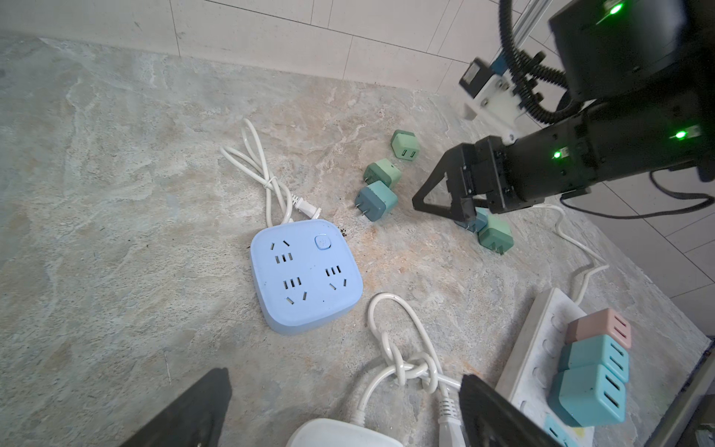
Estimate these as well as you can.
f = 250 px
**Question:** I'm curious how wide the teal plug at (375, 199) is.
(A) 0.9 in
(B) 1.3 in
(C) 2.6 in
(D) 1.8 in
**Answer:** (D) 1.8 in

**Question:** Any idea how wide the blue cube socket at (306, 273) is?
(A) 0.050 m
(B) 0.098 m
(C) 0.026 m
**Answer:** (B) 0.098 m

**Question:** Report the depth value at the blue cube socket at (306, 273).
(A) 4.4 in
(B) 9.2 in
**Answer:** (B) 9.2 in

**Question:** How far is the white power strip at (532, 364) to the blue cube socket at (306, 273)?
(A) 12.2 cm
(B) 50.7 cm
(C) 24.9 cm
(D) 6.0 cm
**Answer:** (C) 24.9 cm

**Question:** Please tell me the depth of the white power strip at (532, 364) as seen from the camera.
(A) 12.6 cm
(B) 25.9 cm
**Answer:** (B) 25.9 cm

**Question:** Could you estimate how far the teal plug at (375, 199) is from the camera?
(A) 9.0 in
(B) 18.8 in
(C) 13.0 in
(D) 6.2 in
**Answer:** (C) 13.0 in

